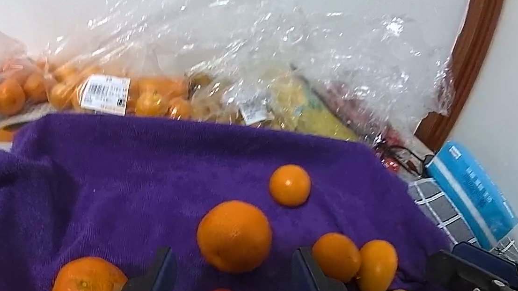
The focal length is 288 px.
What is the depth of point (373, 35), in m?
0.248
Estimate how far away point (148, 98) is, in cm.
26.6
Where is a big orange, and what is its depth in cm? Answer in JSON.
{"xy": [235, 235], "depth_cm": 15.5}
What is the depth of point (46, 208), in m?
0.153
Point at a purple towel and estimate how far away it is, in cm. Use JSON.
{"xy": [127, 192], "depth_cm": 20.3}
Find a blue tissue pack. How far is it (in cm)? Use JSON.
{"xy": [473, 192], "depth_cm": 27.7}
